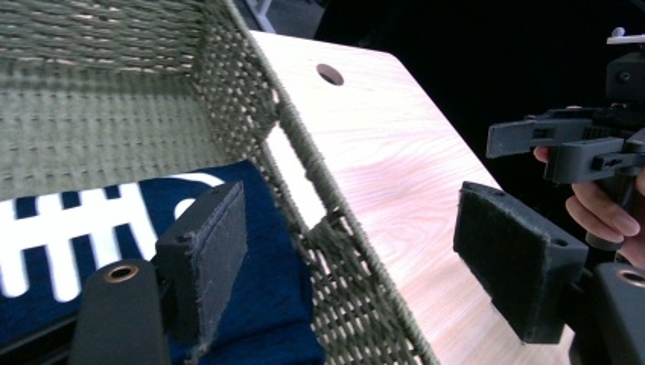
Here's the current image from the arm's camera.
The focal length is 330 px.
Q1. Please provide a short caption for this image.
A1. Gripper over a basket containing navy fabric

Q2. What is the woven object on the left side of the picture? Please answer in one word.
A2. Basket

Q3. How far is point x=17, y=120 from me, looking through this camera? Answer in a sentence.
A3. It's 24.4 centimetres away.

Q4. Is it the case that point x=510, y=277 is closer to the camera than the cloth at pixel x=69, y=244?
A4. Yes.

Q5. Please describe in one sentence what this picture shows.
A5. A dark gripper is positioned over a woven basket holding a navy cloth with a white design, beside a light wooden surface, while a hand holds another black gripper device at the right.

